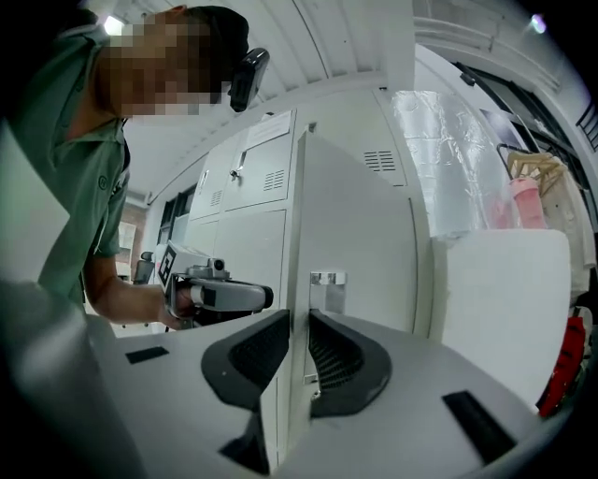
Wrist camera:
(1) How far away from the viewer does point (332, 315) sit in inches? Round it. Answer in JSON.
Solution: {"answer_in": 4}
(2) Looking at this photo, is point (260, 322) farther from the camera than point (213, 159)? Answer in JSON.
Solution: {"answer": false}
(3) I'm trying to figure out if point (173, 233) or point (206, 160) is closer to the camera. Which? Answer in JSON.
Solution: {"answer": "point (206, 160)"}
(4) Is point (264, 181) less than 9.3in away from where the picture was taken? Answer in JSON.
Solution: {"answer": false}
(5) What depth does the camera see point (295, 150) at in inches? Round it. Answer in JSON.
Solution: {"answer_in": 15}
